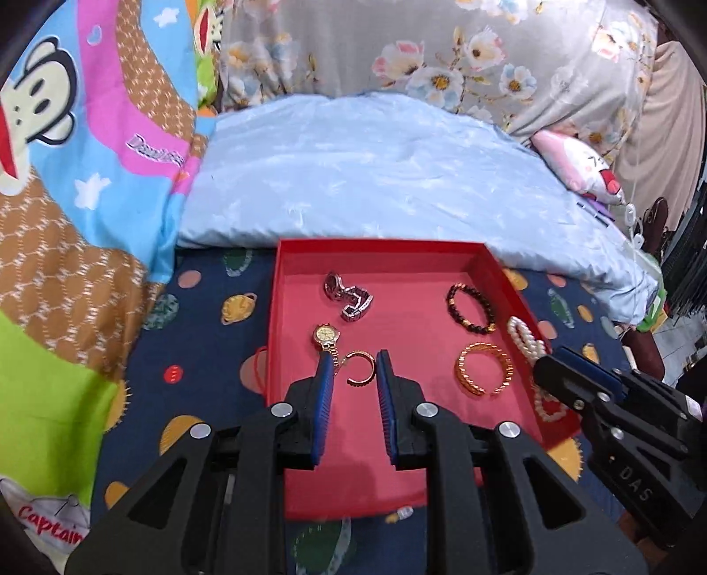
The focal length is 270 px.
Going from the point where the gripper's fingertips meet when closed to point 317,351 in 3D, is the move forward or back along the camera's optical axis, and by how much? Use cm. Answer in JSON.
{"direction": "forward", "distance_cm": 10.4}

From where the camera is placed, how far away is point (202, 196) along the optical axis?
1.052 ft

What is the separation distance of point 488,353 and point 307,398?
224 mm

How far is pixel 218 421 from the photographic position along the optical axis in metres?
0.178

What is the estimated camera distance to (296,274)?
0.291 meters

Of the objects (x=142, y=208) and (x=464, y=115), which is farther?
(x=464, y=115)

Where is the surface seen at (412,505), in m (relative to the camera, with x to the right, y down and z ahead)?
(0.043, 0.158, 0.146)

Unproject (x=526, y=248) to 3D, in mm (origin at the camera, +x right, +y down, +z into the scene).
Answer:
(253, -57, 338)

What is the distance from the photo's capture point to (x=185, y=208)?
29.9 centimetres

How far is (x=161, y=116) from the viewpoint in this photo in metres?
0.322

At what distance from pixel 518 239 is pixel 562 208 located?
36.1 centimetres

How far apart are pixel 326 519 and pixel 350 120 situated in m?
0.835

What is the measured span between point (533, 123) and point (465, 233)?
3.122ft

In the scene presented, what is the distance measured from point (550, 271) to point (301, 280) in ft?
1.252

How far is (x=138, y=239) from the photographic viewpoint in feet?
0.725

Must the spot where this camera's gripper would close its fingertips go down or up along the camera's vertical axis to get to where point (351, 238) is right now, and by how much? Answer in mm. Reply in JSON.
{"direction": "up", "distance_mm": 84}

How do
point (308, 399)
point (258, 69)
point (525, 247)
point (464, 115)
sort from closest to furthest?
point (308, 399), point (525, 247), point (258, 69), point (464, 115)

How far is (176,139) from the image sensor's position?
0.338 metres

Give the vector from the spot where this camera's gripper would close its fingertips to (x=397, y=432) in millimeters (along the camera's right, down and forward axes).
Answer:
(13, 8, -60)

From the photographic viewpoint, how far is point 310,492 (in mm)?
151

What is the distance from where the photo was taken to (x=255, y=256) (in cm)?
31.2

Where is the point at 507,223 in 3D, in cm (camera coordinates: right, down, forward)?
(24.8, -10.3, 37.8)

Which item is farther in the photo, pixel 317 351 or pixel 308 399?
pixel 317 351

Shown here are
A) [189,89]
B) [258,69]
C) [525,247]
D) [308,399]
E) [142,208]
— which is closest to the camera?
[308,399]

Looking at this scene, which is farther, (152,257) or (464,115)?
(464,115)

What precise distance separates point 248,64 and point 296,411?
108.5 centimetres

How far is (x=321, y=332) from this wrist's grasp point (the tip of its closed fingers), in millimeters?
107
